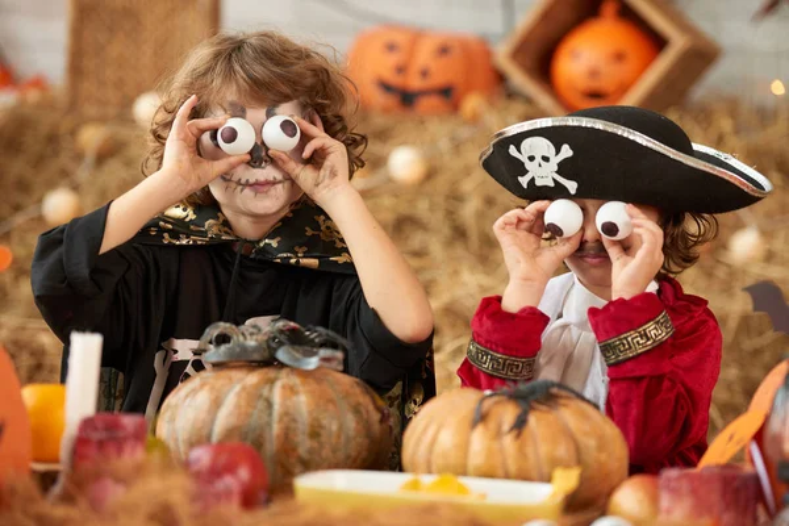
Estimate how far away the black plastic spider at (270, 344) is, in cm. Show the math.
Endpoints: (199, 340), (347, 346)
True size ~ 13.7 cm
Size in pixels = sqrt((347 - 199)**2 + (346 - 340)**2) = 148 px
Focal length ~ 1880 px
Depth = focal length * true size / size in pixels = 1880 * 13.7 / 148 = 174.0 cm
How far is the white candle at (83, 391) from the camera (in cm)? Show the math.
Endpoints: (81, 332), (68, 466)
True size ~ 11.7 cm
Size in pixels = sqrt((81 - 68)**2 + (466 - 332)**2) = 135 px
Depth = focal length * true size / size in pixels = 1880 * 11.7 / 135 = 162.9 cm
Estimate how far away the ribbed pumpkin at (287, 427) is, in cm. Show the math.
Endpoints: (156, 427), (391, 427)
True size ~ 21.1 cm
Size in pixels = 391 - 156 = 235 px
Depth = focal length * true size / size in pixels = 1880 * 21.1 / 235 = 168.8 cm
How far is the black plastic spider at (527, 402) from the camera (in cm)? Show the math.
Endpoints: (472, 423), (584, 396)
True size ~ 10.2 cm
Size in pixels = sqrt((584 - 472)**2 + (423 - 396)**2) = 115 px
Depth = focal length * true size / size in pixels = 1880 * 10.2 / 115 = 166.7 cm
